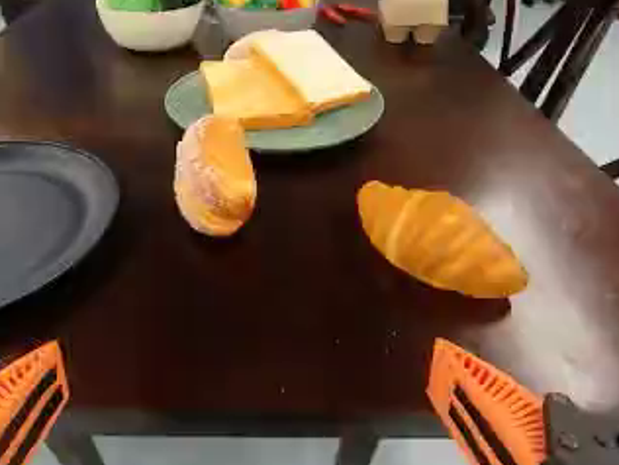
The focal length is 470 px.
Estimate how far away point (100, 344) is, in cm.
30.5
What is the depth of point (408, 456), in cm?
96.6
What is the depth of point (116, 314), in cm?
32.3
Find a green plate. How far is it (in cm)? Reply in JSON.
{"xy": [288, 140], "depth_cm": 50.2}
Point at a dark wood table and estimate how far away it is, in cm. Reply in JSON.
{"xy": [249, 361], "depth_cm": 29.4}
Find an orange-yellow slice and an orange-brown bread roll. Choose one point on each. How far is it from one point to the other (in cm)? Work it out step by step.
Orange-yellow slice: at (255, 97), depth ≈ 52.5 cm
Orange-brown bread roll: at (216, 175), depth ≈ 35.5 cm
Difference across the image ≈ 12.5 cm
Depth difference = 52.5 - 35.5 = 17.0 cm
Distance = √(difference across the image² + depth difference²) = √(12.5² + 17.0²) = 21.1 cm
